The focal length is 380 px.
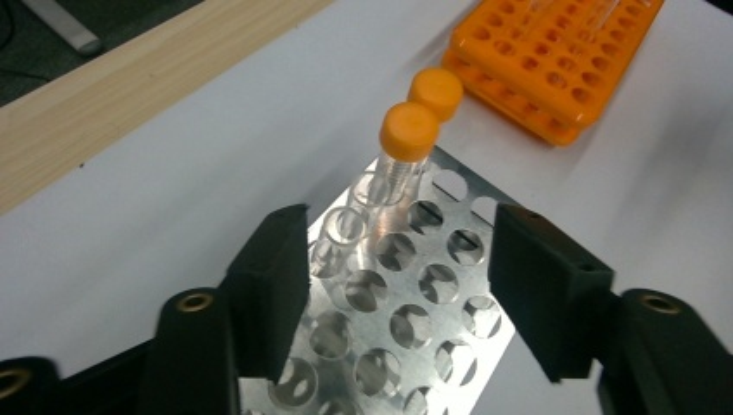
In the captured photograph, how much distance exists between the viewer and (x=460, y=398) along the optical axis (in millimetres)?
150

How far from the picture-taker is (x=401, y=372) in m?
0.150

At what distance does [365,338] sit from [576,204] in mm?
219

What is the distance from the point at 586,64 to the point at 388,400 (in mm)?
283

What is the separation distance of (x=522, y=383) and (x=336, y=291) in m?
0.145

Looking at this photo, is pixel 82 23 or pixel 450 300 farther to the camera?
pixel 82 23

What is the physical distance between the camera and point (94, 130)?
11.07 inches

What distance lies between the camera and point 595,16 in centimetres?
31.7

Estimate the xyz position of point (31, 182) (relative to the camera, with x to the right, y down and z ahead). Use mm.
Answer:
(-232, -18, 258)

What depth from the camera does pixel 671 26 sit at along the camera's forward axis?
1.329 ft

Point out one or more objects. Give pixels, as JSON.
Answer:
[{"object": "uncapped clear tube", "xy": [341, 236]}]

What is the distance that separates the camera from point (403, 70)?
323 mm

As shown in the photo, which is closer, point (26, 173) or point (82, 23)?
point (26, 173)

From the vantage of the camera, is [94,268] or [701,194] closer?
[94,268]

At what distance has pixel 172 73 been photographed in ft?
1.027

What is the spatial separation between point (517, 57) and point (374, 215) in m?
0.187

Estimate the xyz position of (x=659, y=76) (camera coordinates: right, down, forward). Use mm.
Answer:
(290, -130, 368)

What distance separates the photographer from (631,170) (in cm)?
31.2
